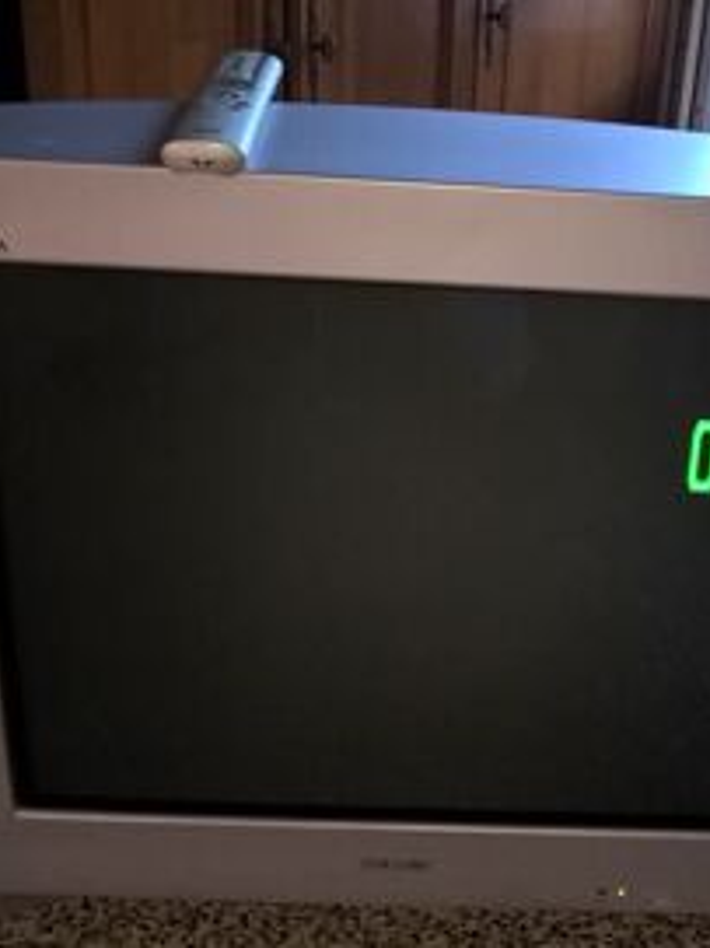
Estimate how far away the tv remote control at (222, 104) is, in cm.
86.3
